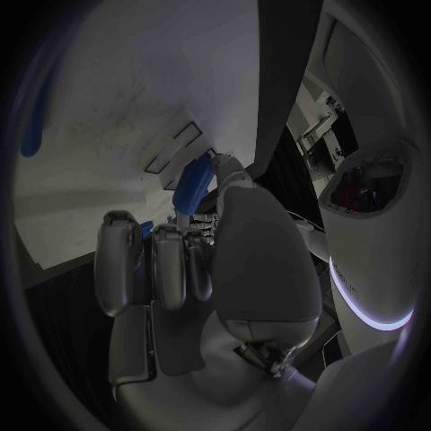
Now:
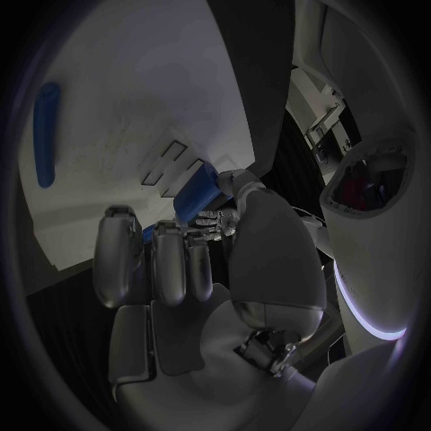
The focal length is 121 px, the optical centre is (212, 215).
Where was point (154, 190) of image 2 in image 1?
[157, 180]
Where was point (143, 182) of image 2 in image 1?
[146, 169]
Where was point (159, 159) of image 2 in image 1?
[170, 141]
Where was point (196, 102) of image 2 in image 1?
[217, 85]
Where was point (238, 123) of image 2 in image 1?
[249, 118]
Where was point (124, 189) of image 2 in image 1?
[121, 177]
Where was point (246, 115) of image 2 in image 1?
[257, 111]
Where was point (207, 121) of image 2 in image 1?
[223, 110]
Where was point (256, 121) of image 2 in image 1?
[264, 120]
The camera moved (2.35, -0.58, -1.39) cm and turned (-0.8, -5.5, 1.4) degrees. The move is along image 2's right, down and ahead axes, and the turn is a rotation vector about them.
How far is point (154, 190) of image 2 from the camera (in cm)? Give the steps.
In image 1: (157, 180)
Lens distortion: too large to triangulate
Depth ≈ 16.7 cm
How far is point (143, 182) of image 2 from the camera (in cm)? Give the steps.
In image 1: (146, 169)
Lens distortion: too large to triangulate
Depth ≈ 11.6 cm
